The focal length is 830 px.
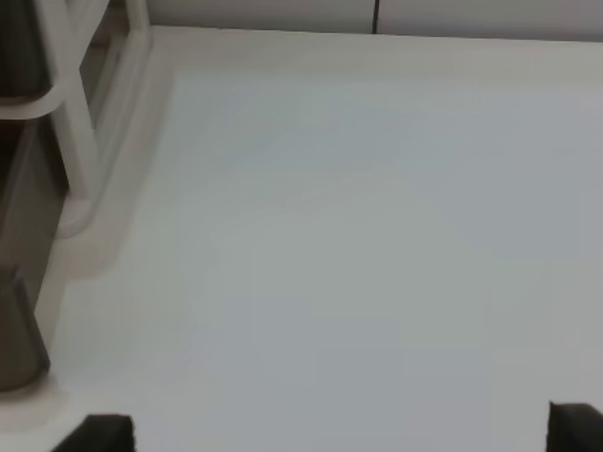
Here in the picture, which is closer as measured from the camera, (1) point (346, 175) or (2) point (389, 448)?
(2) point (389, 448)

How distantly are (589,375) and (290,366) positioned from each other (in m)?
0.152

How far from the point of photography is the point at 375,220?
50.1cm

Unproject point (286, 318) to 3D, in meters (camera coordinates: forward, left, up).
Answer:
(0.449, 0.008, -0.050)

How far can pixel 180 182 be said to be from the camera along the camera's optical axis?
52.0 centimetres

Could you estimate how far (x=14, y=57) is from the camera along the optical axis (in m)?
0.404

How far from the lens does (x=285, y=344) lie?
436 mm

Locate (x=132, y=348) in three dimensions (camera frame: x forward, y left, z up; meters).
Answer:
(0.434, 0.087, -0.063)

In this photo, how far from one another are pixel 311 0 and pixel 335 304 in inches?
10.86

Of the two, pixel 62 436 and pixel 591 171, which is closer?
pixel 62 436

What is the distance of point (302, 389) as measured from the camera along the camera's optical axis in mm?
416

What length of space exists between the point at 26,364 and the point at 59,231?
10.2cm

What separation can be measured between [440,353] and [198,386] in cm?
12.5

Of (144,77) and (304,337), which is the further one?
(144,77)

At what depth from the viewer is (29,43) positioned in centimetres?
40.5

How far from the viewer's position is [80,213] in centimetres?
48.5

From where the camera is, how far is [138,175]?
52.3cm

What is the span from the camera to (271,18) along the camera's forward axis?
0.644m

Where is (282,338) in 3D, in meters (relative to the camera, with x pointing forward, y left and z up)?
(0.438, 0.010, -0.059)

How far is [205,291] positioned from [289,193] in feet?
0.301

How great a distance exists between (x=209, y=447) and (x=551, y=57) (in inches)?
15.61
